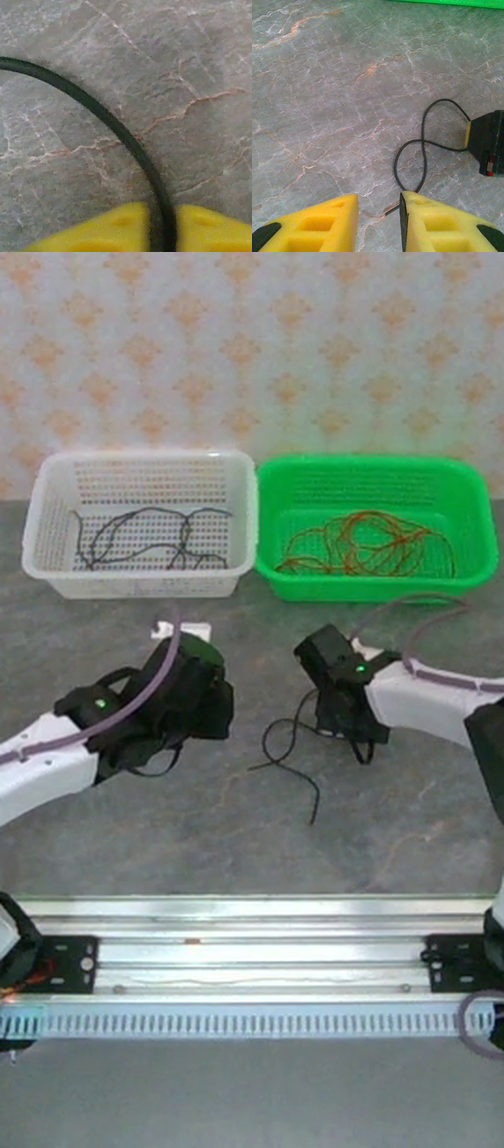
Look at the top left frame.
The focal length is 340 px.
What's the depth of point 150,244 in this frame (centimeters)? Roughly 9.7 cm
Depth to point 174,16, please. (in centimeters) Roughly 8.6 cm
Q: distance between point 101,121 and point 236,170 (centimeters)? Roughly 3.9 cm
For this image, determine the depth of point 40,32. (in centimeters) Roughly 9.1 cm
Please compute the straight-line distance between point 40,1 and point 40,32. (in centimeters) Roughly 0.8 cm
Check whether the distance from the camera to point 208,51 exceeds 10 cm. No
